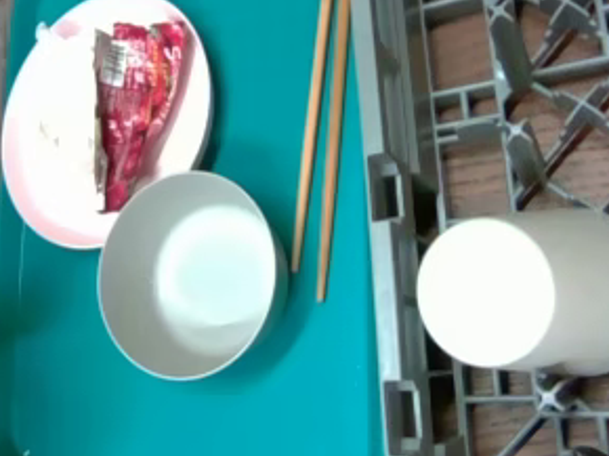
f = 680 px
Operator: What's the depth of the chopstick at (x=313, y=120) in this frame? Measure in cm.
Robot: 41 centimeters.
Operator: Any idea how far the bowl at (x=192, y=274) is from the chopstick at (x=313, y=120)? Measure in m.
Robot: 0.12 meters.
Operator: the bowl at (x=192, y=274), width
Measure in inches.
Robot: 4 inches.
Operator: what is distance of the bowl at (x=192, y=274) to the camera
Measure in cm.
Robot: 44 centimeters.
